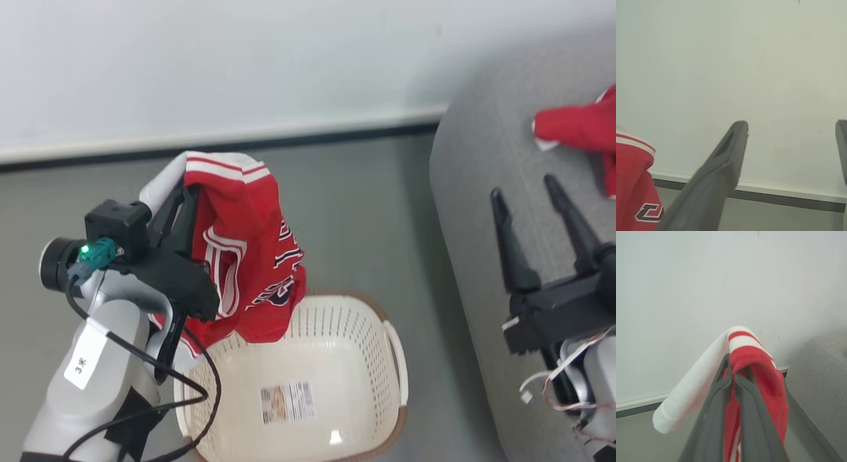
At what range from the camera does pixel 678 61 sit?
62.9 cm

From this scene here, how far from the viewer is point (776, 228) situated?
2.041 feet

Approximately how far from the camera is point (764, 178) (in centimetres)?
67.4

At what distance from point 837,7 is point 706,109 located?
16.48 inches

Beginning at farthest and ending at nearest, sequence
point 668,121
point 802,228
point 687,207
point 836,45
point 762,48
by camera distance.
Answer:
point 668,121
point 802,228
point 762,48
point 836,45
point 687,207

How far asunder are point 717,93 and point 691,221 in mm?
556

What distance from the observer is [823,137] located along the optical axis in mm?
540

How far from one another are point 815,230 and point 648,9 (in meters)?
0.721

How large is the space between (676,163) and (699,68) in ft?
1.124

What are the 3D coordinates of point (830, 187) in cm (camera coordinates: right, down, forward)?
(27.9, 21.1, 58.9)

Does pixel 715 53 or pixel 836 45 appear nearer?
pixel 836 45

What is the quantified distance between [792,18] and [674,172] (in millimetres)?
617

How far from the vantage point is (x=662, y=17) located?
1.959 feet

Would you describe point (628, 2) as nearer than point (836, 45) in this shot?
No

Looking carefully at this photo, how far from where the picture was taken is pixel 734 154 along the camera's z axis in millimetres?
98

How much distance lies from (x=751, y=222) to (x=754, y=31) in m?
0.531

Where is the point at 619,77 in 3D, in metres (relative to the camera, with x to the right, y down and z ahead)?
(-0.301, -0.106, 0.728)

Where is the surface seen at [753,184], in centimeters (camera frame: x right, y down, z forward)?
(6.6, 21.7, 69.9)

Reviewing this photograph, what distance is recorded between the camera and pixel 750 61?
546 millimetres

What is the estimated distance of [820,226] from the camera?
0.590 metres

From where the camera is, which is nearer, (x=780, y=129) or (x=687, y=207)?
(x=687, y=207)

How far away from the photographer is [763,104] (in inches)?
22.69

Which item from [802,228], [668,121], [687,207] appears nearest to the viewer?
[687,207]
